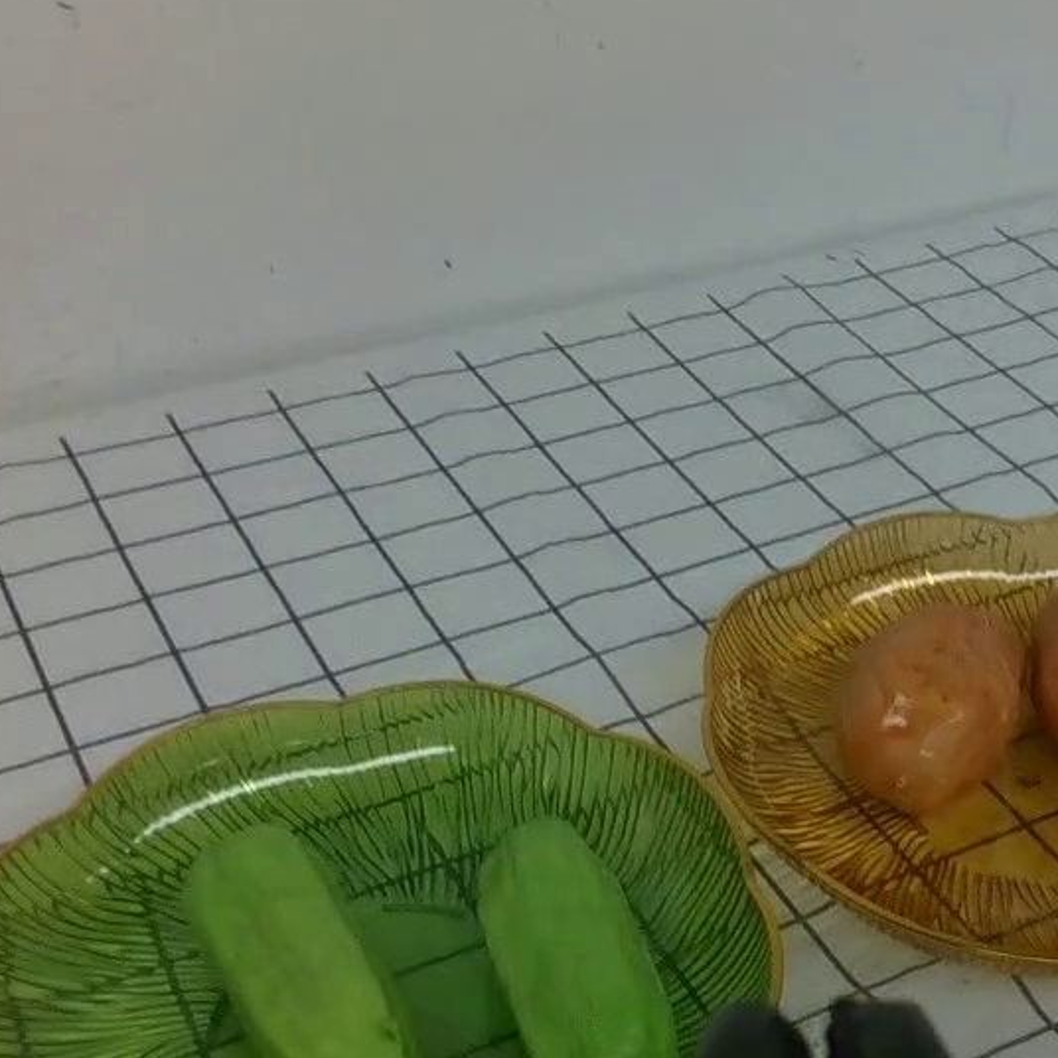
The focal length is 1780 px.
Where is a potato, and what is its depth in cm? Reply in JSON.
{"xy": [928, 701], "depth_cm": 61.0}
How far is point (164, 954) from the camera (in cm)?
57.9
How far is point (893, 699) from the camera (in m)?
0.612
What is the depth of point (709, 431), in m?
0.848
